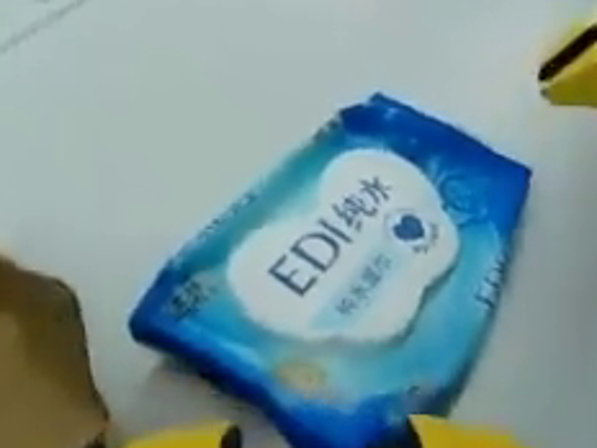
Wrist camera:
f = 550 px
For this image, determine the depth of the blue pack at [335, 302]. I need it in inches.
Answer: 8.1 inches.
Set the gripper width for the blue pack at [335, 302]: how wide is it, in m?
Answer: 0.115 meters.
